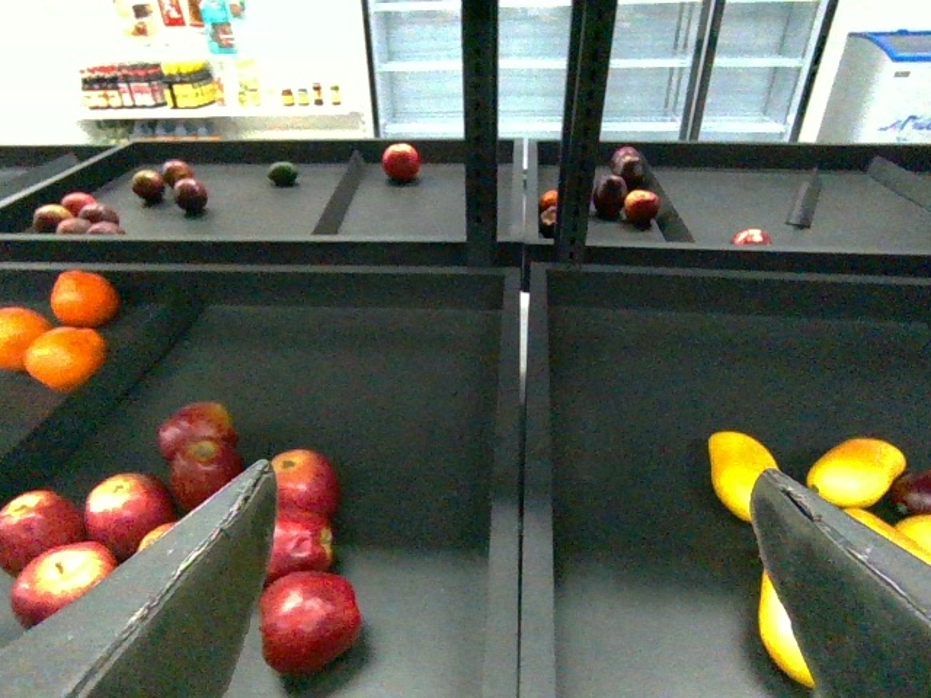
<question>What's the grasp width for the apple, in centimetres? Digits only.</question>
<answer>10</answer>
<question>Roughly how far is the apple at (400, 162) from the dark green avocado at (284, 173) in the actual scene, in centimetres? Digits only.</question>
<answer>30</answer>
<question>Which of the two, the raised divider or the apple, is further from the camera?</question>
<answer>apple</answer>
